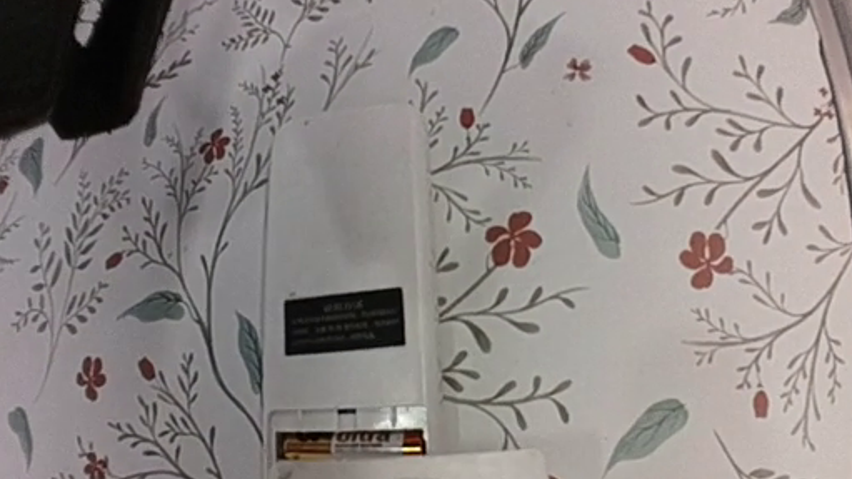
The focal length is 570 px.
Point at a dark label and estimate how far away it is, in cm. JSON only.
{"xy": [359, 321], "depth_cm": 16.3}
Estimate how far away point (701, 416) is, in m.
0.153
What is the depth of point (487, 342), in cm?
17.2
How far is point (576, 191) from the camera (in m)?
0.180
